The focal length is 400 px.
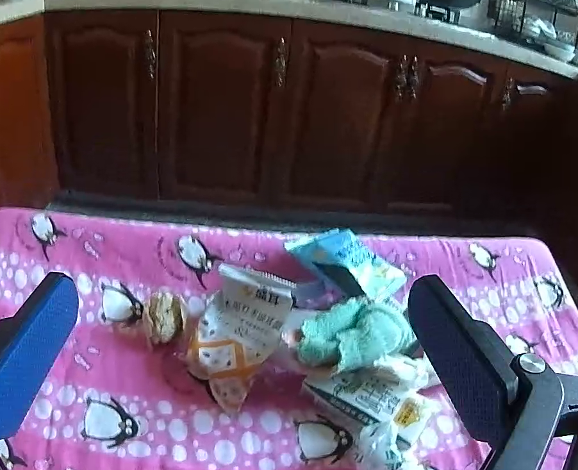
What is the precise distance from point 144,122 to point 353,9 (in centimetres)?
75.8

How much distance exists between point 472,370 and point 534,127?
1.638 m

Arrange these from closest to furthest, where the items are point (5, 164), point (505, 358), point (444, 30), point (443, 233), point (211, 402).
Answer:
point (505, 358) → point (211, 402) → point (5, 164) → point (444, 30) → point (443, 233)

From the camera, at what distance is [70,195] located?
1.317 m

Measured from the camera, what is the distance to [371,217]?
1.505m

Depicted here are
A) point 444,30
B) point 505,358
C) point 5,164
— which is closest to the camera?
point 505,358

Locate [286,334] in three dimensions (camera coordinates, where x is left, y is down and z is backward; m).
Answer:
(0.001, 0.087, -0.338)

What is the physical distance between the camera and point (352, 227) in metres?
1.492

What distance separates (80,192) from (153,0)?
2.456 feet

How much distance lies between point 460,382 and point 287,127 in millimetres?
1224

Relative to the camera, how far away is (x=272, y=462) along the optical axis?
1.009 ft

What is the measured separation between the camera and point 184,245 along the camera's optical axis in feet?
1.479

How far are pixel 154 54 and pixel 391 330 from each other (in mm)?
1074

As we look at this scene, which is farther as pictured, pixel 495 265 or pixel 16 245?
pixel 495 265

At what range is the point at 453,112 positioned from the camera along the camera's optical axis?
4.171ft

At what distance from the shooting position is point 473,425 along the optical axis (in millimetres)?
82

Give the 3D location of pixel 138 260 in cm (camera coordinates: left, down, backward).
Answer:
(17.4, 3.3, -43.6)

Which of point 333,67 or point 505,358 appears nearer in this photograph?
point 505,358

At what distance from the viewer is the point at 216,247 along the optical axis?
457 millimetres

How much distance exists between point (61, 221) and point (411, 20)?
44.49 inches

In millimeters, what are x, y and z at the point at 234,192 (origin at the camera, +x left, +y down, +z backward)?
(191, -148, -1380)

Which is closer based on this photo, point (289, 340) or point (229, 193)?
point (289, 340)

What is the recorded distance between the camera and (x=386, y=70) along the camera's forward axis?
1.162 meters
